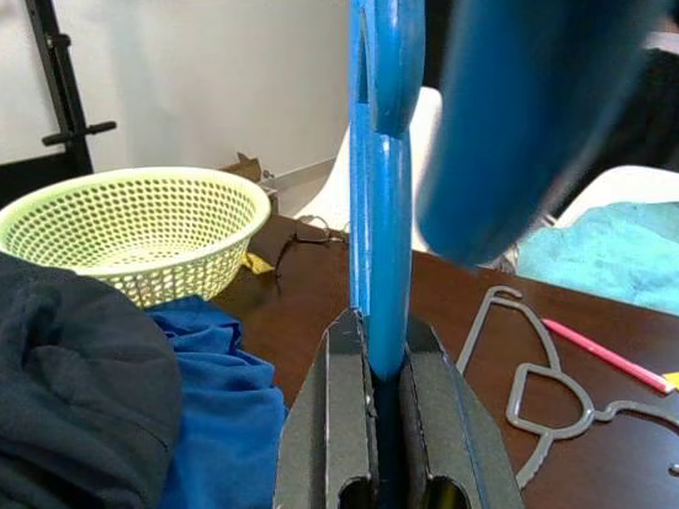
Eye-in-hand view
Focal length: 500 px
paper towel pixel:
not in the image
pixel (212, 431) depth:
0.30 m
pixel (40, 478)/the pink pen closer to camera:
pixel (40, 478)
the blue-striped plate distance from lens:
no blue-striped plate in this image
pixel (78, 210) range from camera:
0.63 m
